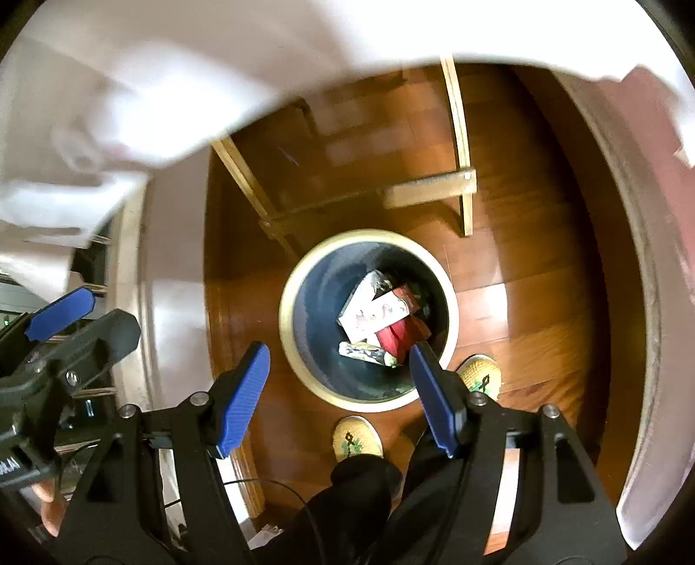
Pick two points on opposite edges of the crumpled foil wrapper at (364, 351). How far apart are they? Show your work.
Physical size: about 11.1 cm
Edge pixels: (338, 346), (396, 359)
Size in pixels = sqrt((396 - 338)^2 + (359 - 346)^2) = 59 px
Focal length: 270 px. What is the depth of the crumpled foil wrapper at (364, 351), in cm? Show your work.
Depth = focal length * physical size / size in pixels = 270 * 11.1 / 59 = 50.8 cm
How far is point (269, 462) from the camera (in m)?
0.624
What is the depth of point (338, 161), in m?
0.687
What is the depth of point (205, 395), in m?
0.076
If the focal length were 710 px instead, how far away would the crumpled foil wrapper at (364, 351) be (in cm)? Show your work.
Depth = focal length * physical size / size in pixels = 710 * 11.1 / 59 = 133.6 cm
